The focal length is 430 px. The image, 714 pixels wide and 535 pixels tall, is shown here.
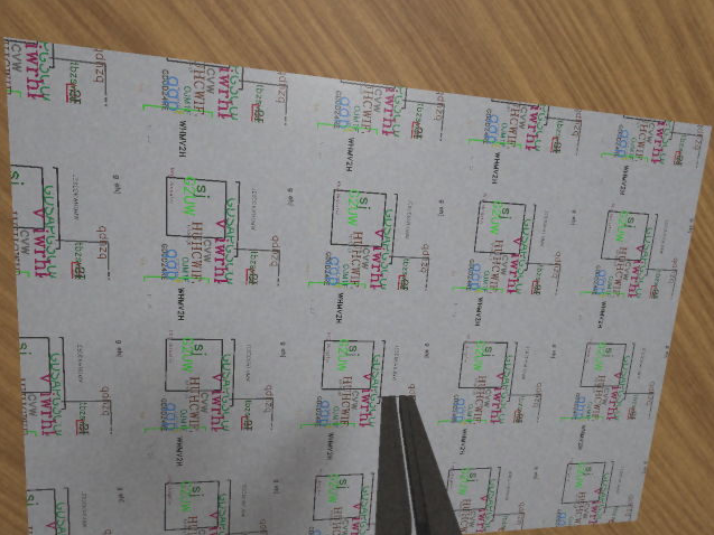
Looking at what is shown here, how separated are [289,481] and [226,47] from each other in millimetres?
185

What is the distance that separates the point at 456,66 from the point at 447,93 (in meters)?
0.011

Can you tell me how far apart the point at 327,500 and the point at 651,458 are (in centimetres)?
17.5

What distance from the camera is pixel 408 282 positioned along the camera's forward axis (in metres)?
0.192

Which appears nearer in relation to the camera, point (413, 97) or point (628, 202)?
point (413, 97)

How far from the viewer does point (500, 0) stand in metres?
0.179

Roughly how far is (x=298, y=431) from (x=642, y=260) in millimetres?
184

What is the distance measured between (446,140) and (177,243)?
119 mm

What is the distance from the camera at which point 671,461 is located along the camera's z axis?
236mm

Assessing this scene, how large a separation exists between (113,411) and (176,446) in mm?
29

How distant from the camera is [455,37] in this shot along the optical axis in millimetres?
178

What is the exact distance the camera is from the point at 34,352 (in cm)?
16.9

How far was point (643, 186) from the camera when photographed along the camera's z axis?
0.672ft

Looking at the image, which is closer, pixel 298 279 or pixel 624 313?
pixel 298 279

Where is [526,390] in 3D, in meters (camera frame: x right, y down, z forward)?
(0.083, 0.060, 0.212)

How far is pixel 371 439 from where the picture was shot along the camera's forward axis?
0.201 m

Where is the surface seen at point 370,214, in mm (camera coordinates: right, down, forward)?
(6, -23, 184)

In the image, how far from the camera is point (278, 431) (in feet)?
0.631

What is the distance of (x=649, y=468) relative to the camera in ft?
0.768

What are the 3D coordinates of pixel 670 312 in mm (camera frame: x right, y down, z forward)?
(159, 23, 220)

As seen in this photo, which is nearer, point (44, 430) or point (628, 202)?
point (44, 430)
